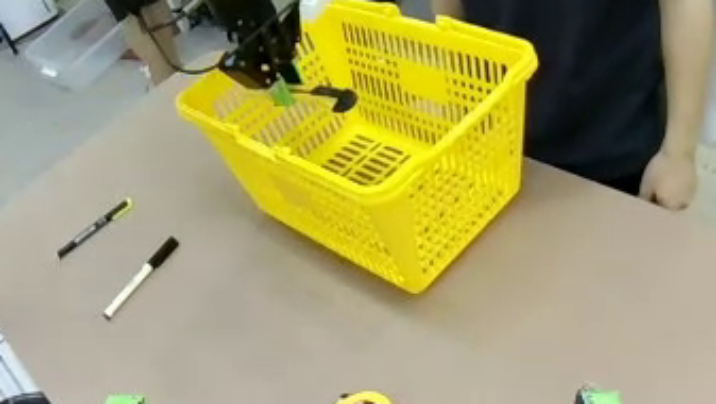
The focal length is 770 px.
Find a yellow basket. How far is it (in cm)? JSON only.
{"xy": [396, 183], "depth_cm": 66.6}
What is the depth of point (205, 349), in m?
0.83
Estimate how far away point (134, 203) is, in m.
1.07
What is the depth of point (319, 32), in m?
0.97
